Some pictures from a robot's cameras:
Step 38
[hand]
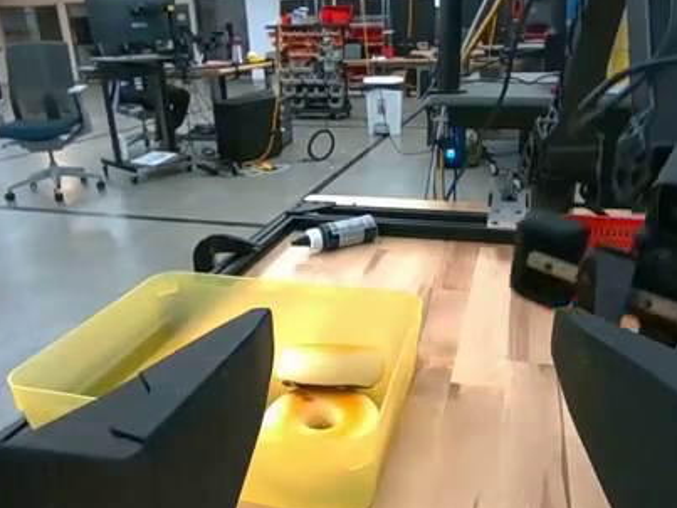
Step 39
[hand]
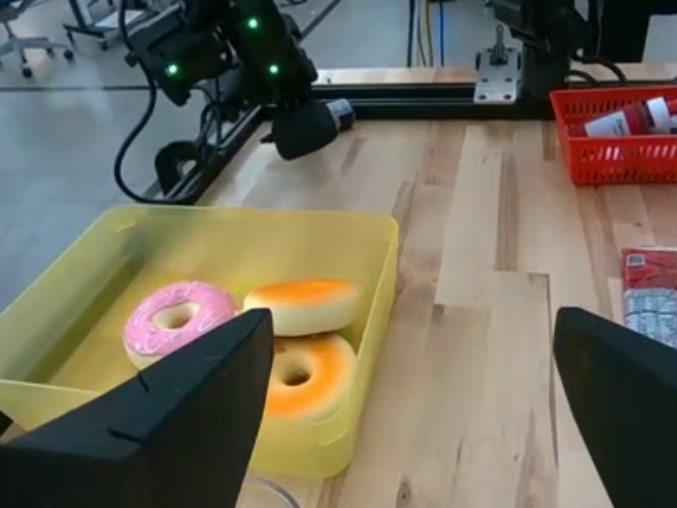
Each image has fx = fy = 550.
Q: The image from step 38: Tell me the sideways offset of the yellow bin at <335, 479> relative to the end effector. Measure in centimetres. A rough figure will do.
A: About 3 cm to the left.
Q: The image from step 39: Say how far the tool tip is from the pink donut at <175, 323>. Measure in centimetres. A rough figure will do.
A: About 34 cm.
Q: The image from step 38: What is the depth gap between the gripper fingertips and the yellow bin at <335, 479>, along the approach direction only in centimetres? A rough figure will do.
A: Roughly 15 cm ahead of the tips.
